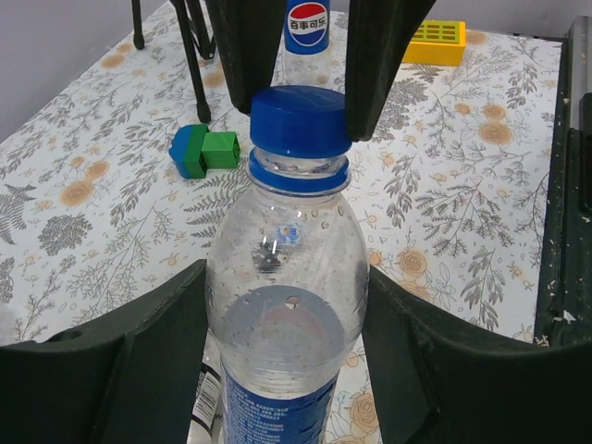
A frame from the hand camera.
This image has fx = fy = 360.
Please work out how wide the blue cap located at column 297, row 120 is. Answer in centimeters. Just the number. 2.5
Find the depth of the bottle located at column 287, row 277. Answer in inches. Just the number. 4.2
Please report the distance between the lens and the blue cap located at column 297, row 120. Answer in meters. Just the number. 0.090
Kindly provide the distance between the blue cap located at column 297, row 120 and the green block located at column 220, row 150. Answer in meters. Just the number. 0.356
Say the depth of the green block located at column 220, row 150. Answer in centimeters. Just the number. 43.0
